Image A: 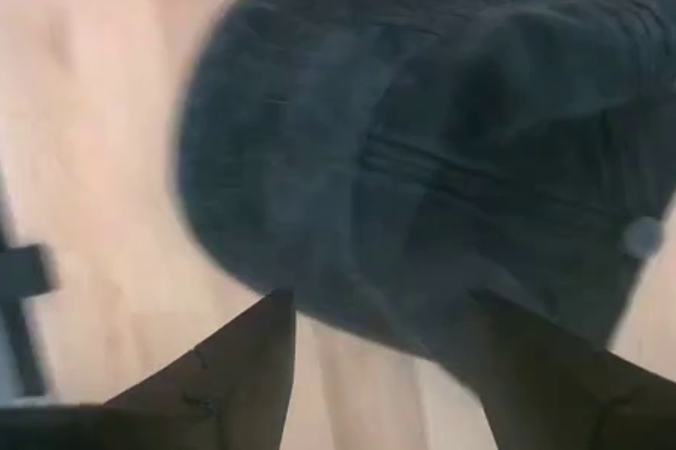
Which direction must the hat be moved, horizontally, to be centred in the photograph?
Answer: Left
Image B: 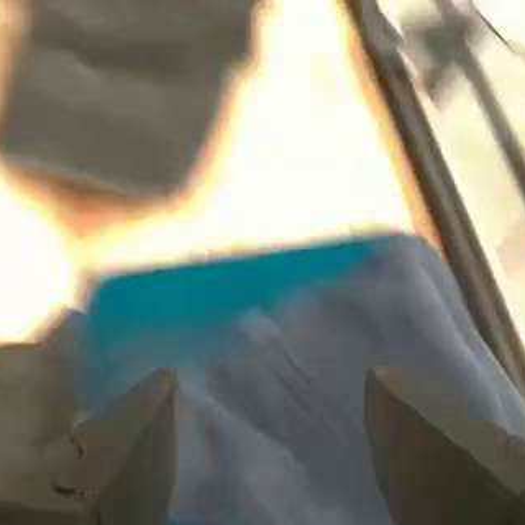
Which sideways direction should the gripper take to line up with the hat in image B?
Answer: Left
